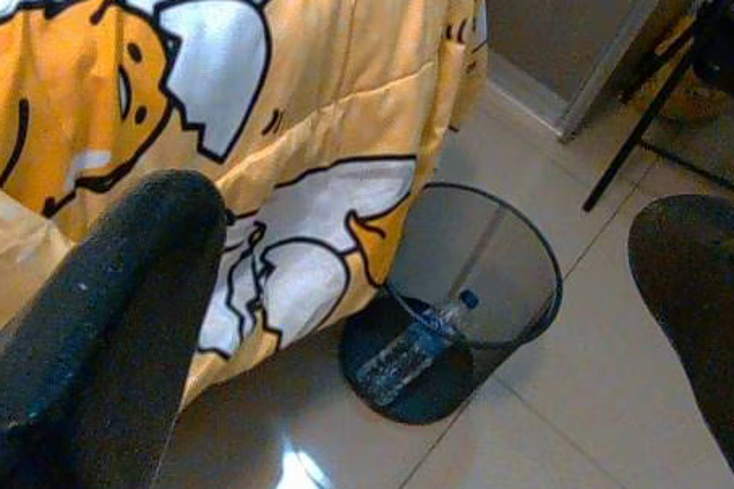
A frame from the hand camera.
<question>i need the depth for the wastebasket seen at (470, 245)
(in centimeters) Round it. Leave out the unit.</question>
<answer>91</answer>
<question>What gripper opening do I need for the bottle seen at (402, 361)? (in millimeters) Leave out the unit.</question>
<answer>54</answer>
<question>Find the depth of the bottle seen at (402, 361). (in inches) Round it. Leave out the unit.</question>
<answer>35</answer>
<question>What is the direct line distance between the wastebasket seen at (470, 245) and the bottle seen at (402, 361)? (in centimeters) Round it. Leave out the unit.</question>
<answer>18</answer>
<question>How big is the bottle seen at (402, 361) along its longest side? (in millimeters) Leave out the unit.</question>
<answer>206</answer>
